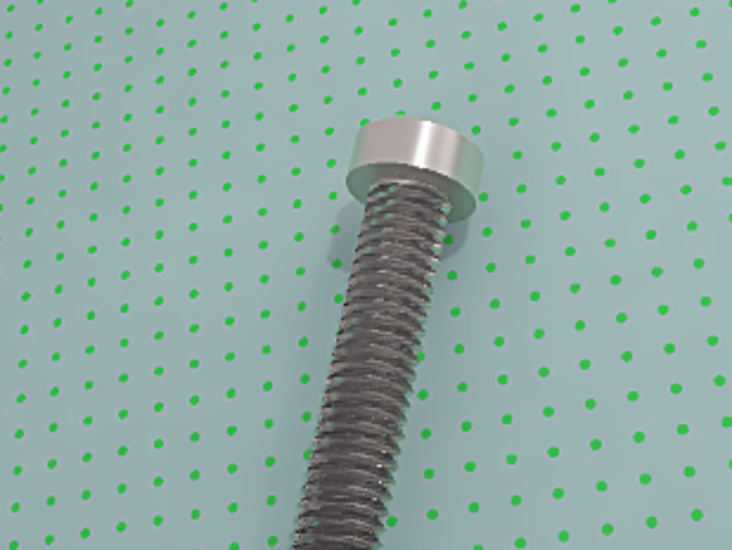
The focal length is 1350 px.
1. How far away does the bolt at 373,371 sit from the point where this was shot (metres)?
approx. 0.292 m
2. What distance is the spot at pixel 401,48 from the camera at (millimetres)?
approx. 354 mm
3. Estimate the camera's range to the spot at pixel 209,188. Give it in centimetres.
approx. 35.6 cm
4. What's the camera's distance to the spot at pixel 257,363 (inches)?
approx. 13.0 in
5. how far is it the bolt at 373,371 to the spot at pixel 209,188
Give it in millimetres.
approx. 88 mm
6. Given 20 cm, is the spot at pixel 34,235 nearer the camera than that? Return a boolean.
false
